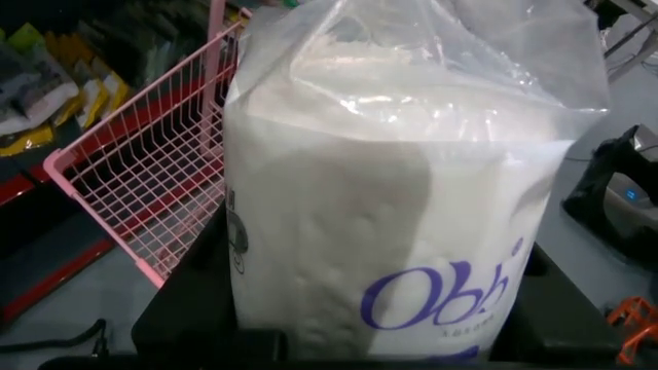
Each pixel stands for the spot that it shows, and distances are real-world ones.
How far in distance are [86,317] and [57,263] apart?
19.1 cm

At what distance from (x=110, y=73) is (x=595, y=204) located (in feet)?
6.256

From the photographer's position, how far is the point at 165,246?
1139mm

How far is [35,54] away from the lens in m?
0.765

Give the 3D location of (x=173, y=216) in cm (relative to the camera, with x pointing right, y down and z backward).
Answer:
(-53.7, 9.9, -119.8)

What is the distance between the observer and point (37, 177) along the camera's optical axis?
2.468 ft

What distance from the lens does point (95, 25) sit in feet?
2.797

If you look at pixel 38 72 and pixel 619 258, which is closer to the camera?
pixel 38 72

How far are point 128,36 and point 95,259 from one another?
0.710 m

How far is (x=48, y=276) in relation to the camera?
1.045 meters

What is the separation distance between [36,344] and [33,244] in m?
0.297

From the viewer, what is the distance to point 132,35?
86.0cm

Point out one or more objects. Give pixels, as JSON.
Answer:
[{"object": "pink cart", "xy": [143, 175]}, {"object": "held pack", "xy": [401, 195]}]

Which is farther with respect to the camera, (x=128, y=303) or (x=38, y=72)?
(x=128, y=303)

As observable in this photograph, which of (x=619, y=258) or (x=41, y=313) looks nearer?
(x=41, y=313)

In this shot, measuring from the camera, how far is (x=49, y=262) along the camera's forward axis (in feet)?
3.453

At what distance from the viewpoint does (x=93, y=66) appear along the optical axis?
80.7 centimetres

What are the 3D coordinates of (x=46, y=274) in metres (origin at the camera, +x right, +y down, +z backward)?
(-0.855, 0.264, -1.045)
